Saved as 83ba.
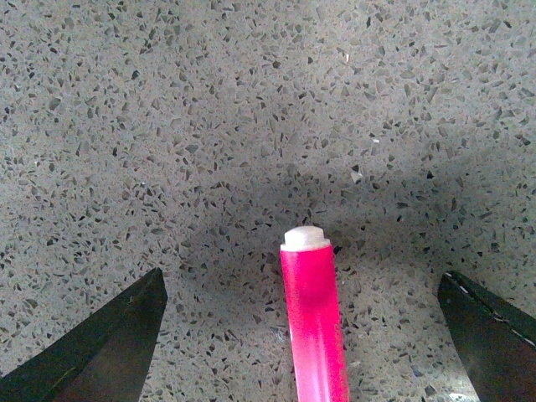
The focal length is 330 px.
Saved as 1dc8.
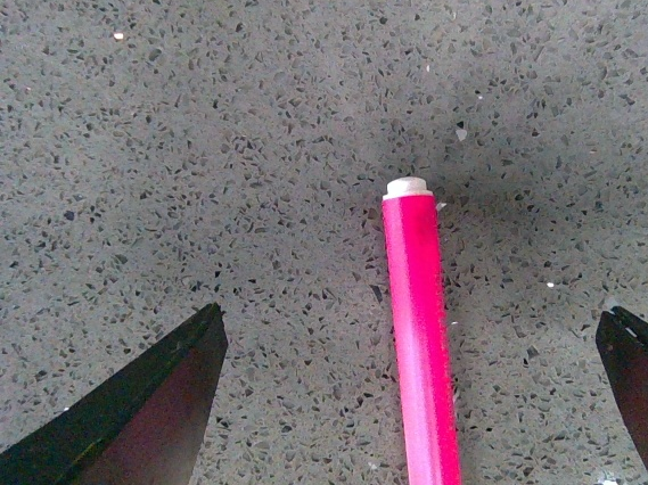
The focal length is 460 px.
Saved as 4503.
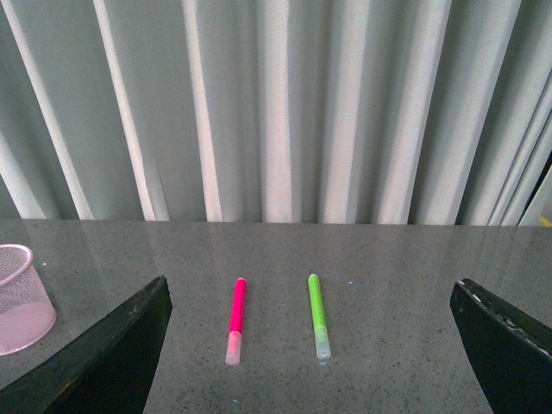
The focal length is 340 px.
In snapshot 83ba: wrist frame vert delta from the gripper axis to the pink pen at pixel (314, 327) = Down: 7 millimeters.
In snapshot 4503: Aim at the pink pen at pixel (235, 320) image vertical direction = Down.
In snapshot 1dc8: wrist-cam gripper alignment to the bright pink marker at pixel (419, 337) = Right: 7 millimeters / down: 23 millimeters.
